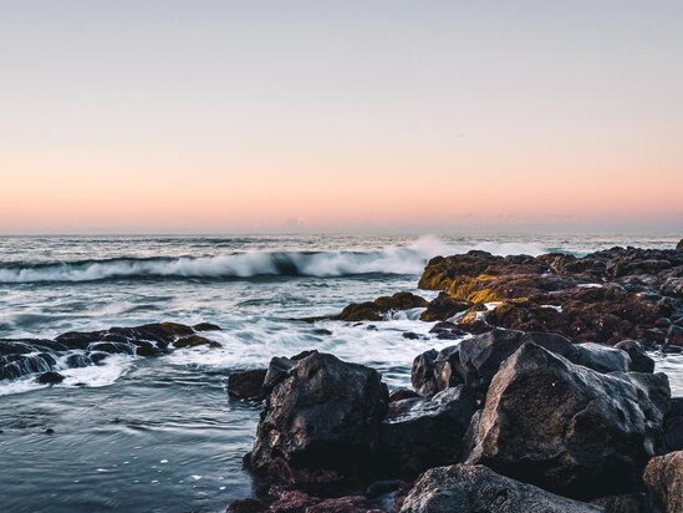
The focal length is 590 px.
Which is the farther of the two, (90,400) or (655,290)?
(655,290)

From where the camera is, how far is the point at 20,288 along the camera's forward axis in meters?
31.6

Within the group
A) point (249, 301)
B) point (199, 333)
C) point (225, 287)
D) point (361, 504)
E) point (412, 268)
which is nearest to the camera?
point (361, 504)

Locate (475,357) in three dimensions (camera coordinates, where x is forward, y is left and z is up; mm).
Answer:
(7479, -1709, -1294)

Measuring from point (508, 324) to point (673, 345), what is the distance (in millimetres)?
3731

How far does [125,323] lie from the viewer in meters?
19.1

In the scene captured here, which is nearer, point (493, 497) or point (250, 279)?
point (493, 497)

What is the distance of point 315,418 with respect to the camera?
628 cm

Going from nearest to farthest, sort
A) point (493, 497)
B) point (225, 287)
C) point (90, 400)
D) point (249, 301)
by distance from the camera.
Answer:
point (493, 497), point (90, 400), point (249, 301), point (225, 287)

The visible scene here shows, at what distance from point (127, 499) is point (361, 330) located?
35.8 feet

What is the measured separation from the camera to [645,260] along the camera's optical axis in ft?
84.3

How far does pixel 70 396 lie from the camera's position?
9.34 metres

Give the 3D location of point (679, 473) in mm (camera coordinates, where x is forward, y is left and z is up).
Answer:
(3981, -2286, -1469)

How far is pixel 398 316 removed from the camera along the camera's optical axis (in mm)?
18503

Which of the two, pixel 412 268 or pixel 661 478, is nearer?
pixel 661 478

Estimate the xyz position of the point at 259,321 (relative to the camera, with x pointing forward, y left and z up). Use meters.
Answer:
(17.76, 2.50, -1.99)

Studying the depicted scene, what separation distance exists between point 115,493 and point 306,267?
4106 centimetres

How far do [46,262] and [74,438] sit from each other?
3933 centimetres

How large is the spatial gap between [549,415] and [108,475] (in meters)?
4.49

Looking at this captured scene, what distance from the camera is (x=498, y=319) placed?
610 inches

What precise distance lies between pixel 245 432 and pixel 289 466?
1.66m

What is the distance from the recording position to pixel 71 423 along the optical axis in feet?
25.9

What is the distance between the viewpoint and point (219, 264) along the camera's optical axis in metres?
44.3
